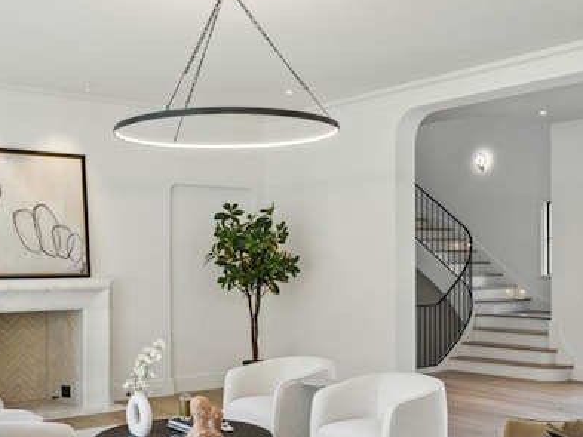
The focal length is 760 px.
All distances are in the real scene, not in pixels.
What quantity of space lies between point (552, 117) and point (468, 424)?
14.4 feet

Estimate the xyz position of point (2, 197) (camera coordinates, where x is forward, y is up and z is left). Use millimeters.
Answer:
(6937, 193, 2673)

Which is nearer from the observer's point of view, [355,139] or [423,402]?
[423,402]

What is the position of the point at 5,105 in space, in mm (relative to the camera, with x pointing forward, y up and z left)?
(7087, 1058, 2688)

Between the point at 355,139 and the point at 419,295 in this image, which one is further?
the point at 419,295

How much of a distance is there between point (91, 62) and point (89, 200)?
5.70ft

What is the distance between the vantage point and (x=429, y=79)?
23.0 feet

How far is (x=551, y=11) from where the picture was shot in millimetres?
5127

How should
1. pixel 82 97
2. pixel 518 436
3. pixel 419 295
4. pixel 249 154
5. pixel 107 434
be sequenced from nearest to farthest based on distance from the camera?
1. pixel 518 436
2. pixel 107 434
3. pixel 82 97
4. pixel 249 154
5. pixel 419 295

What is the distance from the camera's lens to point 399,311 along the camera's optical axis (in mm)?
7376

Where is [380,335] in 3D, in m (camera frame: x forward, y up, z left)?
(7.49, -1.16, -0.87)

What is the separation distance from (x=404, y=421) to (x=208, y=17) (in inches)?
114

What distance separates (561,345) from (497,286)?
2050 millimetres

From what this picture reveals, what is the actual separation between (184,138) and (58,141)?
141 cm

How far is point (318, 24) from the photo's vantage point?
17.5 feet

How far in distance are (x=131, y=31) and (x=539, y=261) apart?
7957 millimetres

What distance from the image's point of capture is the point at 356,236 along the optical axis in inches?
309

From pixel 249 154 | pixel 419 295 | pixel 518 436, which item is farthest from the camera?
pixel 419 295

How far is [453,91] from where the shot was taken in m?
6.87

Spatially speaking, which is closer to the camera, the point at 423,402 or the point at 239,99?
the point at 423,402

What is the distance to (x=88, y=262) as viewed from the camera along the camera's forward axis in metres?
7.42

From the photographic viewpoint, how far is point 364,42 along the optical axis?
581 centimetres

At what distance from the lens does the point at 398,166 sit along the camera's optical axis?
7.46m
